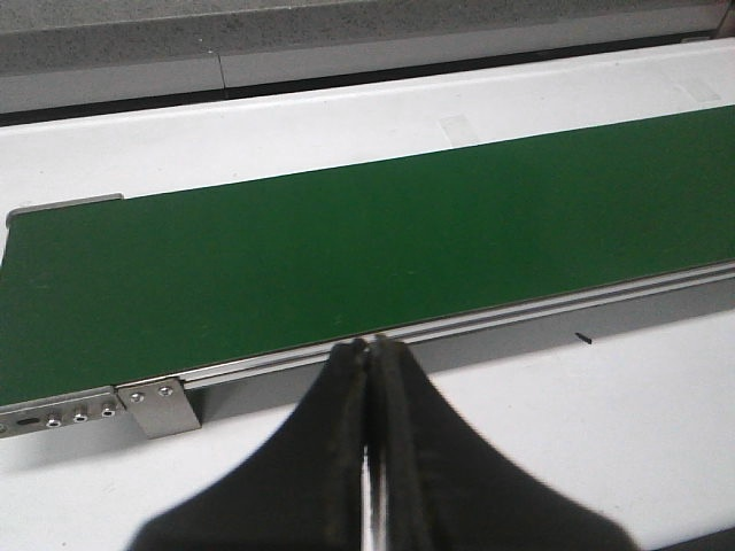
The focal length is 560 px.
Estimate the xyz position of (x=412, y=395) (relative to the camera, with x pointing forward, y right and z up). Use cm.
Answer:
(9.4, 0.7, -2.4)

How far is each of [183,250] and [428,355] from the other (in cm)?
18.9

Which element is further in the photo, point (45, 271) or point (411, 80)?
point (411, 80)

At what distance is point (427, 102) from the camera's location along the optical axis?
0.60 meters

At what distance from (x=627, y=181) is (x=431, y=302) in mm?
190

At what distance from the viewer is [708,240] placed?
1.284 ft

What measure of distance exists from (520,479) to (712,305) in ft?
1.48

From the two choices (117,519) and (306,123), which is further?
(306,123)

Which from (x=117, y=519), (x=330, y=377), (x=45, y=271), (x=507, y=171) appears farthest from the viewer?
(x=507, y=171)

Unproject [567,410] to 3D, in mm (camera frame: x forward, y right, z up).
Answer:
(388, 136, -110)

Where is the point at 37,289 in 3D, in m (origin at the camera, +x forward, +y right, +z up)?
(0.359, -0.209, -0.025)

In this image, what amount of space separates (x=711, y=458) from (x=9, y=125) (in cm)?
66.6

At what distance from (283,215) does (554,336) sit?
22.1cm

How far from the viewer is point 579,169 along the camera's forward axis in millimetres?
436

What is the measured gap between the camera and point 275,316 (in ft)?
1.15

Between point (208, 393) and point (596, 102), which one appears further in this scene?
point (596, 102)

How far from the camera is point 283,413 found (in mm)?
384

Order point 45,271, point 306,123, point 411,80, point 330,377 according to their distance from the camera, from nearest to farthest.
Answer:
point 330,377
point 45,271
point 306,123
point 411,80

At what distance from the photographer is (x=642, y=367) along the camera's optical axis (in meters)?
0.41

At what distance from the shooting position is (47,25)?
50.3 cm

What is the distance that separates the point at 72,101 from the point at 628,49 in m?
0.62

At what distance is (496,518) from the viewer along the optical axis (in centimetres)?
6.1

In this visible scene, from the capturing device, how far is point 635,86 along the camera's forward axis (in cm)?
62.5
